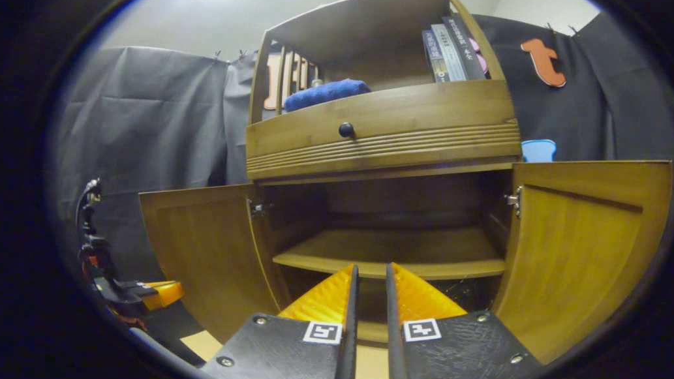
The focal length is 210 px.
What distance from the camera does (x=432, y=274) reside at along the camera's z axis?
0.325 metres

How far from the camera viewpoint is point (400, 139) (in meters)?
0.287

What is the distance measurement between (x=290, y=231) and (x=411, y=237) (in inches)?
12.83

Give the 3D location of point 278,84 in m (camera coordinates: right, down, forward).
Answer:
(-0.203, -0.375, 0.578)

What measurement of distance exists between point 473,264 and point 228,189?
1.663 feet

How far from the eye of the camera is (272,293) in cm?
43.5

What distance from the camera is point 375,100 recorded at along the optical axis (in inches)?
11.95

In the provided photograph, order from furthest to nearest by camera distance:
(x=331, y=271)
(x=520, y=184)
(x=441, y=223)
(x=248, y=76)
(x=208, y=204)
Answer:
(x=248, y=76) > (x=441, y=223) > (x=331, y=271) > (x=208, y=204) > (x=520, y=184)

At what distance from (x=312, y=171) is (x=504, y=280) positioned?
1.394 feet

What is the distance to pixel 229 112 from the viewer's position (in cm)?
86.7

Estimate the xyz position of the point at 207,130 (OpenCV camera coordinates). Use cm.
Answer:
(-63.4, -30.4, 82.9)

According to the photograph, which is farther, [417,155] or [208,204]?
[208,204]

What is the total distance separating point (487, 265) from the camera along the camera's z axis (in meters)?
0.299

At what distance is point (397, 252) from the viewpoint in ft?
1.482

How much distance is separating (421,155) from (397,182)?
0.375 m

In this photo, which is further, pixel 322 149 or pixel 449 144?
pixel 322 149

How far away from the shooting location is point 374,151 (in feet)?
1.011

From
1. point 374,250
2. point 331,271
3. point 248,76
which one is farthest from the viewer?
point 248,76

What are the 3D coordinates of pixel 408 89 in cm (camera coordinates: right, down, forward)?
(10.6, -17.7, 27.8)

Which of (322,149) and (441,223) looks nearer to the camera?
(322,149)

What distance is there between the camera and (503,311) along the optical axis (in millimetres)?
230

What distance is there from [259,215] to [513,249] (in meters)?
0.503

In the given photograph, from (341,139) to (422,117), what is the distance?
0.135m
